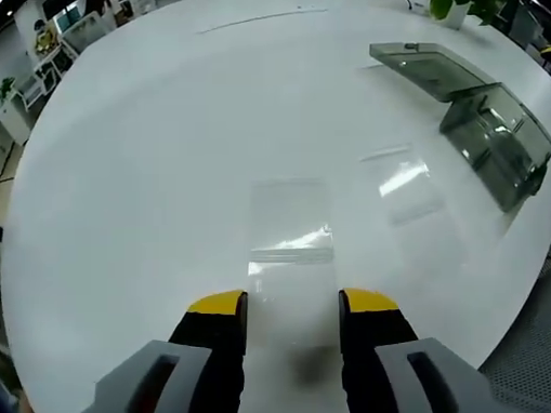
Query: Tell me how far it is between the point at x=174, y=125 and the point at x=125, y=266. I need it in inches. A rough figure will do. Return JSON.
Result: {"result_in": 5}
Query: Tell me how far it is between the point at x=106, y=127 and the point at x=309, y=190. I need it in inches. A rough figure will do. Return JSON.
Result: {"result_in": 10}
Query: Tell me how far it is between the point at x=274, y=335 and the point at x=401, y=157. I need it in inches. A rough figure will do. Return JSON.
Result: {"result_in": 6}
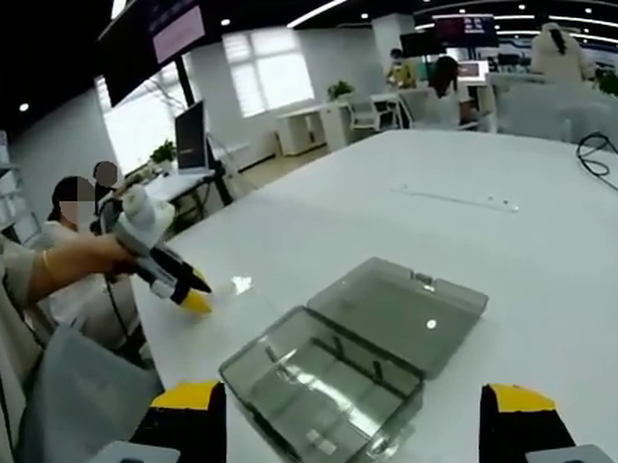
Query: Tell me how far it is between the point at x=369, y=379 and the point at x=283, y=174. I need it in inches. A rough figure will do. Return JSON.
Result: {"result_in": 155}
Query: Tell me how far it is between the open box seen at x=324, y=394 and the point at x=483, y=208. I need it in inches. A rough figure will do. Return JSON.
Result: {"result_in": 16}
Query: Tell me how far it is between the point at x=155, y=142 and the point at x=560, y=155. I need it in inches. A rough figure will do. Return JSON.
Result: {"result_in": 193}
